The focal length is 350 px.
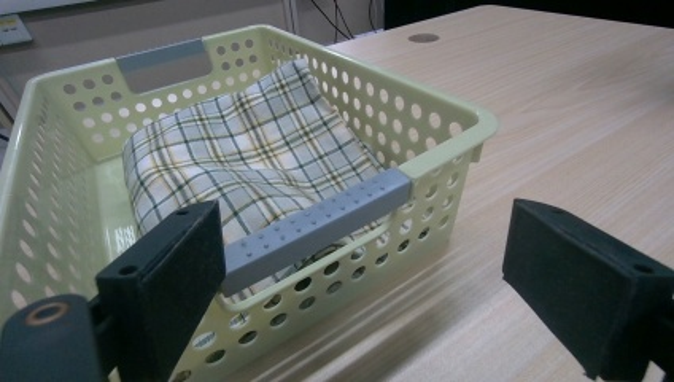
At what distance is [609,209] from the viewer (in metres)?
0.226

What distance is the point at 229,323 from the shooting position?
0.480 ft

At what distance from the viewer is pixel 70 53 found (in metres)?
1.296

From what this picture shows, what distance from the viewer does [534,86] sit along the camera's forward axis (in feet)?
1.242

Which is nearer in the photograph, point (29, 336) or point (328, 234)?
point (29, 336)

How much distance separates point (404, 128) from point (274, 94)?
0.343 feet

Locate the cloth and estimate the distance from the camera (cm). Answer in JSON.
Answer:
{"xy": [245, 150], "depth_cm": 24.3}

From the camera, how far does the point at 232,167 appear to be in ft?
0.729

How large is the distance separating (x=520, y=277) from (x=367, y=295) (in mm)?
110

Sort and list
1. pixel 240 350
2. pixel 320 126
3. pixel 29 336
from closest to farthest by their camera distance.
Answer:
1. pixel 29 336
2. pixel 240 350
3. pixel 320 126

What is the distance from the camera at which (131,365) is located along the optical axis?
62 millimetres

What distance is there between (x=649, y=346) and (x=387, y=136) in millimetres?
188

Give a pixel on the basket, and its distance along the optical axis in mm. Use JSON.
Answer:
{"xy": [444, 126], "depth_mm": 190}

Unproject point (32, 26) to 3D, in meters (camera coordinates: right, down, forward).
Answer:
(-1.070, -0.580, 1.207)

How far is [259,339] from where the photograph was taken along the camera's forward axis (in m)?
0.157

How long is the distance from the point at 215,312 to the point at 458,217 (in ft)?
0.547

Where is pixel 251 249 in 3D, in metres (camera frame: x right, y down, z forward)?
(-0.027, 0.019, 0.111)

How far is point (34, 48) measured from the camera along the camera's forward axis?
1238mm

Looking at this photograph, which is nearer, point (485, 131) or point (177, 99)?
point (485, 131)
